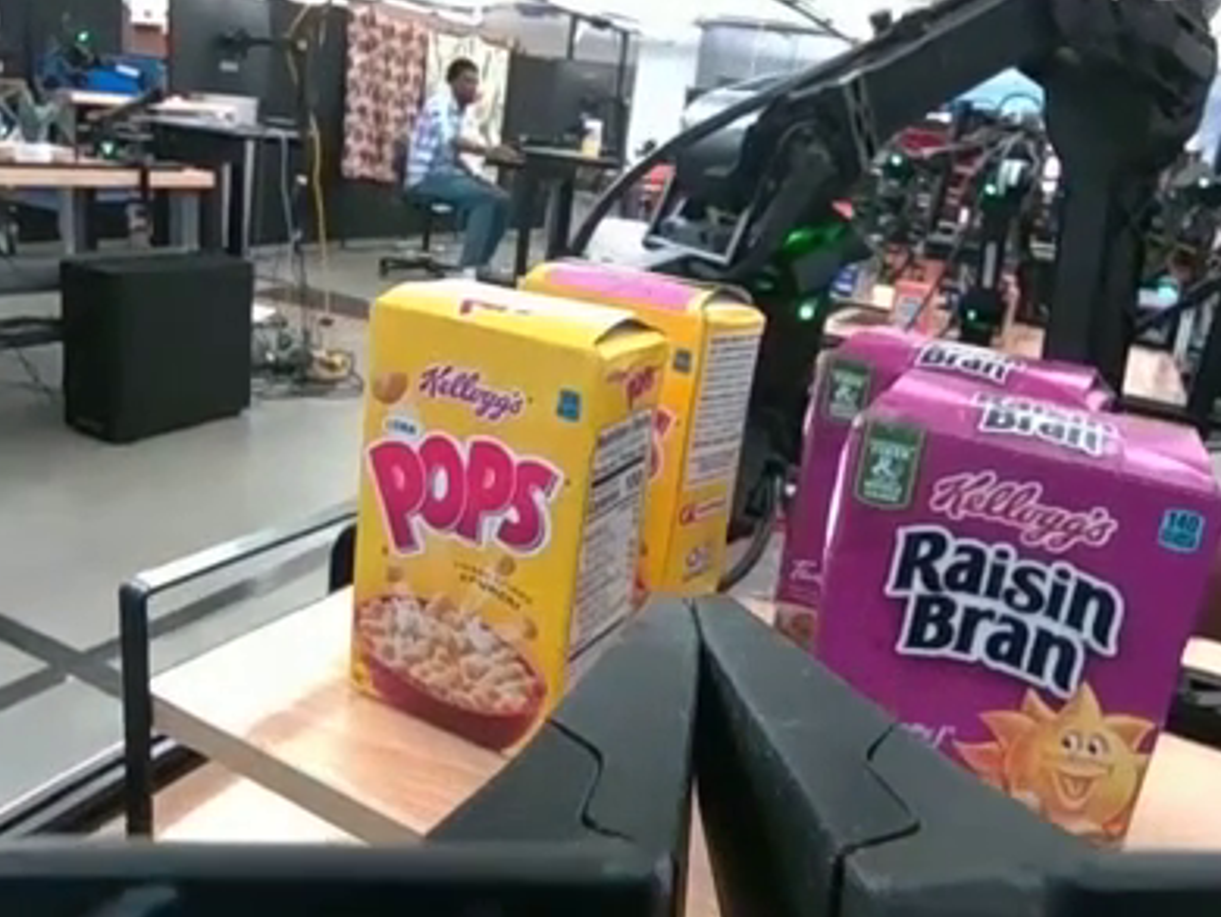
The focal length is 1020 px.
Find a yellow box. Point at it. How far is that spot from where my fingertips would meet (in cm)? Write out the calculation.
Where the fingertips would meet: at (702, 646), depth: about 11.0 cm
Yellow box: at (515, 377), depth: about 26.7 cm
Forward = object depth - fingertip depth = 26.7 - 11.0 = 15.7 cm
Right of the fingertips: about -3.4 cm
Down from the fingertips: about -4.3 cm
Distance = sqrt(forward^2 + right^2 + down^2) = sqrt(15.7^2 + (-3.4)^2 + (-4.3)^2) = 16.6 cm
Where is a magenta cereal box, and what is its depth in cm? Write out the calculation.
Location: (1028, 524)
Edges: (831, 540), (1181, 648)
Size in pixels = sqrt((1181 - 831)^2 + (648 - 540)^2) = 366 px
Actual size: about 7.5 cm
Depth = focal length * actual size / size in pixels = 1020 * 7.5 / 366 = 20.9 cm
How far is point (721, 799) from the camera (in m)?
0.086
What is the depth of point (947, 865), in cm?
5.3
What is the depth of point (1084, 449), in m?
0.211
